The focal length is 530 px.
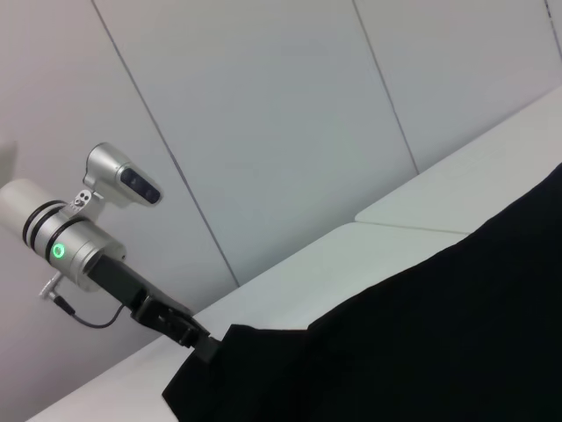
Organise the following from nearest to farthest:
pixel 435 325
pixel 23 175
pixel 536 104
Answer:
pixel 435 325 < pixel 23 175 < pixel 536 104

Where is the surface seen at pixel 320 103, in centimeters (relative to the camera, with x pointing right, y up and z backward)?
(5.7, 18.3, -89.2)

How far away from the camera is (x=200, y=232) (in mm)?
838

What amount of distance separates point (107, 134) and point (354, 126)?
0.406 m

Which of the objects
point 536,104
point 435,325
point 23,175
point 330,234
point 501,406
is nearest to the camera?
point 501,406

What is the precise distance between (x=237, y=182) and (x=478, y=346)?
19.91 inches

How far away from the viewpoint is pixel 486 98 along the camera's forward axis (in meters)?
1.020

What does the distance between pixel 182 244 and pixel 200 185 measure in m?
0.096

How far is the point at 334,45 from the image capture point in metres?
0.891

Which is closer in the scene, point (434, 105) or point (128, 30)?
point (128, 30)

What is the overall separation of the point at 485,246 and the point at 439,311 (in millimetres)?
113

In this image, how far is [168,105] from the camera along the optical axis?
2.610 feet

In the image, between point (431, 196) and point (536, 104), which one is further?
point (536, 104)

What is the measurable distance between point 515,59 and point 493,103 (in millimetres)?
97

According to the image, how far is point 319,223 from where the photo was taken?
3.003ft

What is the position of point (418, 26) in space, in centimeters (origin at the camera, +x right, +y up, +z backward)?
(23.4, 32.9, -95.0)

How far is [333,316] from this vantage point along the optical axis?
0.566 meters

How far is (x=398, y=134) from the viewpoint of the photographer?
0.956 m

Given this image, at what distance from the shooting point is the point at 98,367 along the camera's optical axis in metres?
0.798

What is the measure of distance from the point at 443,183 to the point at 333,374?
475 millimetres

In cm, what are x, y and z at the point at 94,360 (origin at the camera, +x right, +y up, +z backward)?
(-28.5, -21.9, -79.7)

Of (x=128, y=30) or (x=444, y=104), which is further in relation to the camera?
(x=444, y=104)

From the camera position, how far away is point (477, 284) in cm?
51.0
